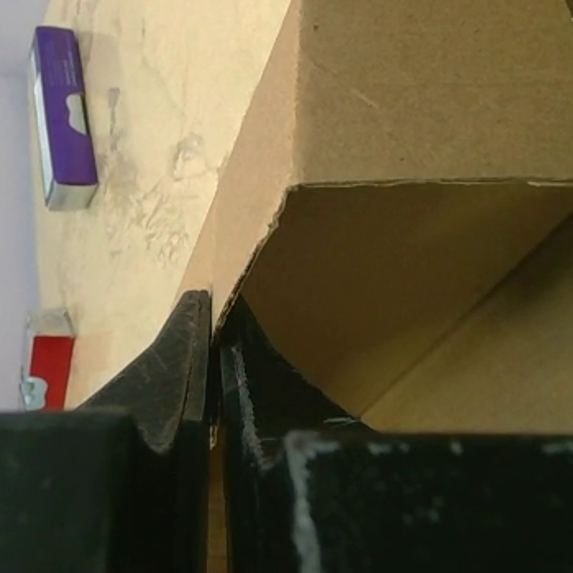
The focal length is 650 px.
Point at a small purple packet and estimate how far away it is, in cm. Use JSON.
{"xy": [68, 171], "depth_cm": 58.4}
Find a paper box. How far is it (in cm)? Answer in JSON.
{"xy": [432, 120], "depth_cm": 8.5}
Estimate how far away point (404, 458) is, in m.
0.032
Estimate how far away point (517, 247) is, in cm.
18.0
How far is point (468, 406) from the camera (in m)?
0.209
